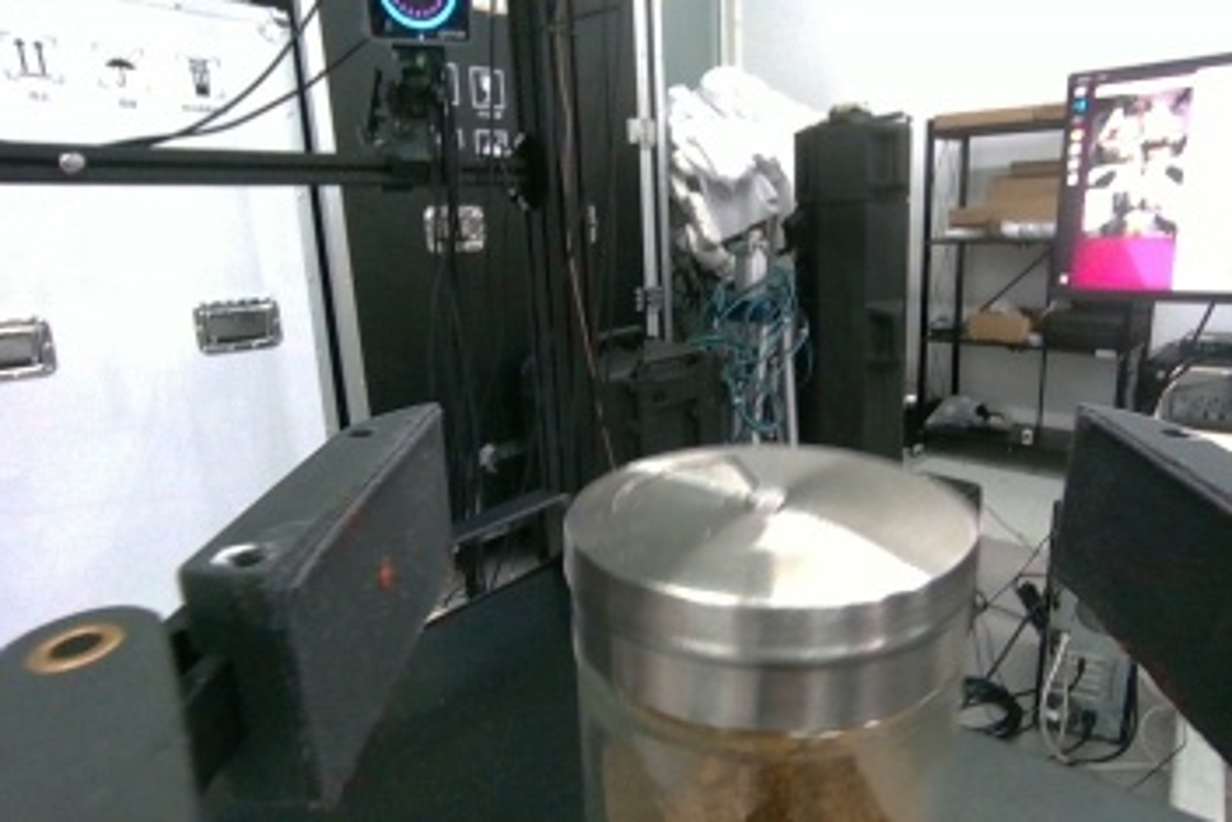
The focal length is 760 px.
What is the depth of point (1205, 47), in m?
2.36
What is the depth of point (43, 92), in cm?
132.5
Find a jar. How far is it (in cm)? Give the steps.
Position in the image: (771, 561)
Endpoints: (575, 634), (964, 634)
Size in pixels = 964 − 575 = 389 px
Actual size ≈ 4.3 cm
Depth = focal length × actual size ÷ size in pixels = 760 × 4.3 ÷ 389 = 8.4 cm
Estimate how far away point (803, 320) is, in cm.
237.3
